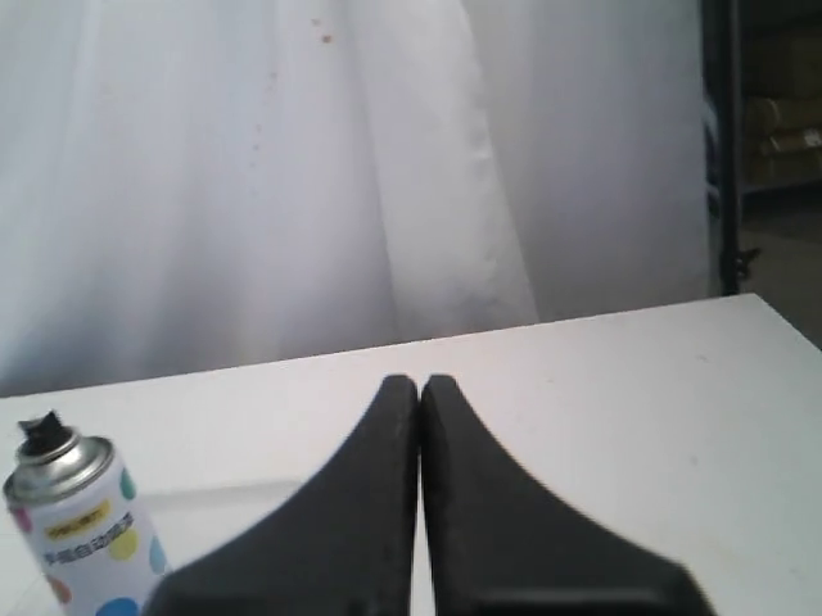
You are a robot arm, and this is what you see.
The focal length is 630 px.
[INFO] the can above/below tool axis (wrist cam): 15.7 centimeters down.
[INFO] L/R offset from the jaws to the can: 17.3 centimeters left.
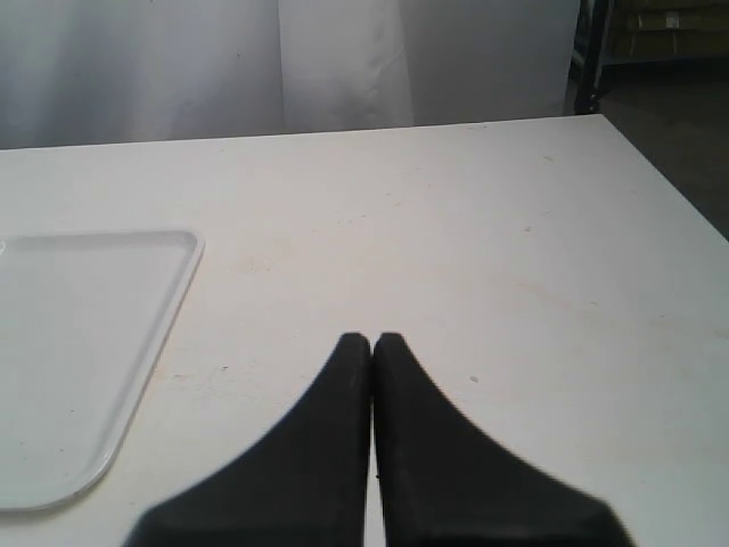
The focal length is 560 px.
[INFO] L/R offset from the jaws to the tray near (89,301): 20.8 centimeters left.
